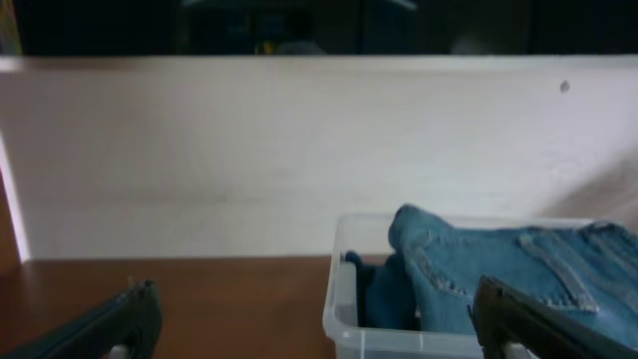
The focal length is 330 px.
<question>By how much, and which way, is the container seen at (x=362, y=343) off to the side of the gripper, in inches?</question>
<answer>Approximately 1.2 in right.</answer>
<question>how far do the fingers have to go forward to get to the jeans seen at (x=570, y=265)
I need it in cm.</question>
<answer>20.7 cm or so.</answer>
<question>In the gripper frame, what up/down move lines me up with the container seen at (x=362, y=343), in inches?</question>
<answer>It's 5.5 in down.</answer>
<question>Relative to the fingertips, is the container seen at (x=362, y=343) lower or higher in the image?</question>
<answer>In the image, the container seen at (x=362, y=343) appears lower than the fingertips.</answer>
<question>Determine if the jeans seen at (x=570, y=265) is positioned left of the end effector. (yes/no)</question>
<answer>No.</answer>
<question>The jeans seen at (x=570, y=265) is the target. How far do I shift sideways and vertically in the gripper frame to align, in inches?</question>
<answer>The gripper should go 10.9 in right and 6.6 in down.</answer>
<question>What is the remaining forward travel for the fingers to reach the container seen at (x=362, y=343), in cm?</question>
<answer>9.0 cm or so.</answer>
